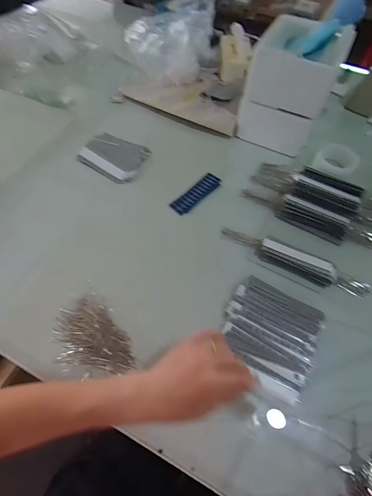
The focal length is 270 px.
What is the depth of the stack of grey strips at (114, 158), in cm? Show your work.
Edge pixels: (88, 141), (139, 170)
Real size ≈ 13.6 cm
Apparent size = √((139 − 88)² + (170 − 141)²) = 59 px
Depth = focal length × real size / apparent size = 270 × 13.6 / 59 = 62.2 cm
